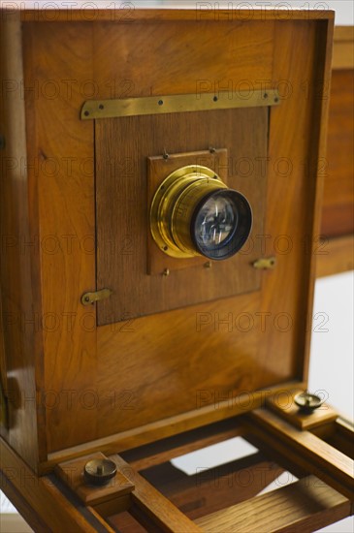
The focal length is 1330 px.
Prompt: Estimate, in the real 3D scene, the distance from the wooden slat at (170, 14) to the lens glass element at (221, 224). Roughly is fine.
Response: Roughly 0.2 metres.

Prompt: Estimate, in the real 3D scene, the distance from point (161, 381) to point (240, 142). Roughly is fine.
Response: Roughly 0.3 metres.

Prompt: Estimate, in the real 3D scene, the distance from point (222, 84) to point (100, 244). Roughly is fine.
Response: Roughly 0.2 metres.

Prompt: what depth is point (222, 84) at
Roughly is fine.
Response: It's about 1.4 metres away.

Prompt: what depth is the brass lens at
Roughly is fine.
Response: Roughly 1.3 metres.

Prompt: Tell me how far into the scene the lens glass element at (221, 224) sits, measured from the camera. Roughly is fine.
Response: The depth is 1.3 metres.

